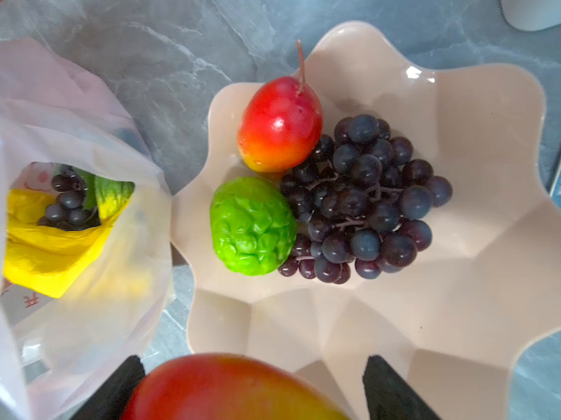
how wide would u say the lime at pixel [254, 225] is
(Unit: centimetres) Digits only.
6.1
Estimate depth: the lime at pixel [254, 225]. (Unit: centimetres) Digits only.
17.7
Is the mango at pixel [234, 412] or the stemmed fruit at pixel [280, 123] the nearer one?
mango
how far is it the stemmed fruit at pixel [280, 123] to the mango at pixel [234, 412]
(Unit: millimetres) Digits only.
138
